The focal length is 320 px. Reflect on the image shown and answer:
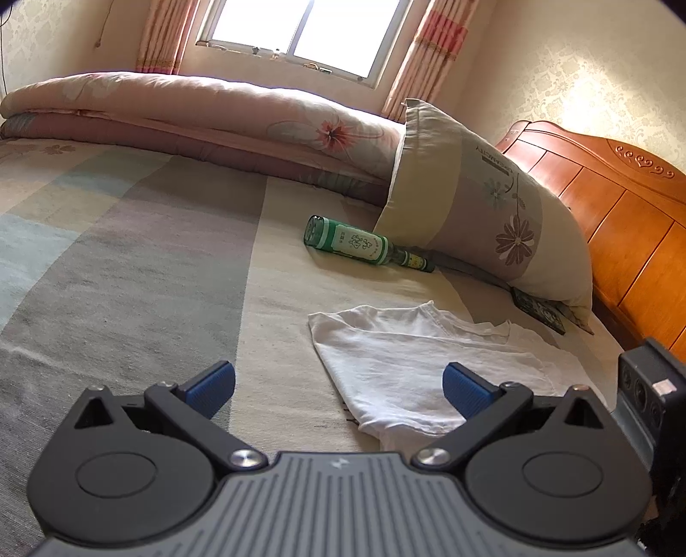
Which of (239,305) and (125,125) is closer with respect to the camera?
(239,305)

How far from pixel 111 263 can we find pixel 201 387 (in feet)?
0.956

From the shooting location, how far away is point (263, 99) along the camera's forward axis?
606 mm

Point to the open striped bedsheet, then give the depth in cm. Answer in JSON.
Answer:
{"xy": [141, 274], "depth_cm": 30.6}

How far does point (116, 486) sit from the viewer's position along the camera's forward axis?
0.041 meters

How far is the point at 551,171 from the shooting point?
119.0cm

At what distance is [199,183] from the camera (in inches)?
21.80

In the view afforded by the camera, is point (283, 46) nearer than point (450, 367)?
No

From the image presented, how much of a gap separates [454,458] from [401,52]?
2685mm

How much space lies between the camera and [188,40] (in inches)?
62.72

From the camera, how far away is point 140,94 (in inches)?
21.22

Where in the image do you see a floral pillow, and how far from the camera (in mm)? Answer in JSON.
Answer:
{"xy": [485, 214], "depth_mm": 571}

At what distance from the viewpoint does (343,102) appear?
2.130 metres

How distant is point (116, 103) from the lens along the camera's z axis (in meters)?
0.532

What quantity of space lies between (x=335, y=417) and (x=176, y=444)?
213 millimetres

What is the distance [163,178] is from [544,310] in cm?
86.6

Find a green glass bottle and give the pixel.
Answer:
(365, 244)

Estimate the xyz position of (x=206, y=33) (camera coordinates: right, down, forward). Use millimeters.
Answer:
(-990, -1901, 1647)

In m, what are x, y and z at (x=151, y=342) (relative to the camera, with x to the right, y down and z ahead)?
(-0.166, 0.047, 0.244)

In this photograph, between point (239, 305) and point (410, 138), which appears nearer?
point (239, 305)

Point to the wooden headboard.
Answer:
[622, 231]
